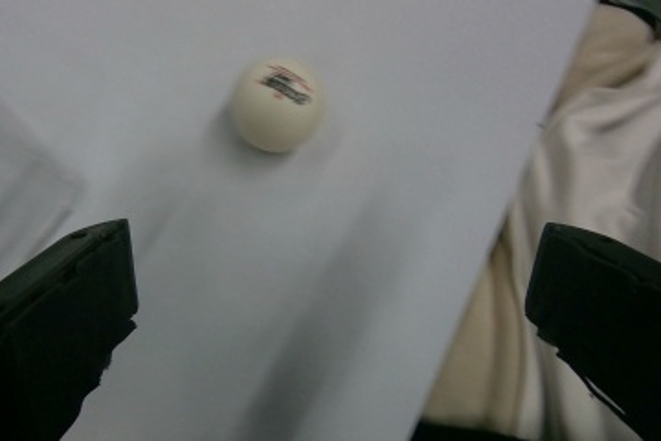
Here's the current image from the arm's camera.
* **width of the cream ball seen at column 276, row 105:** 3.9 cm.
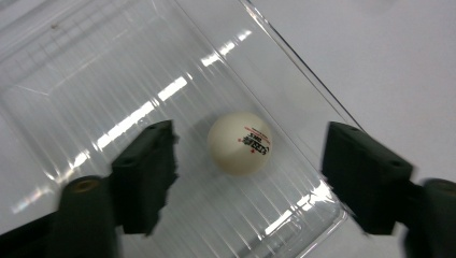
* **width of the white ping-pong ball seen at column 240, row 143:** 3.7 cm.
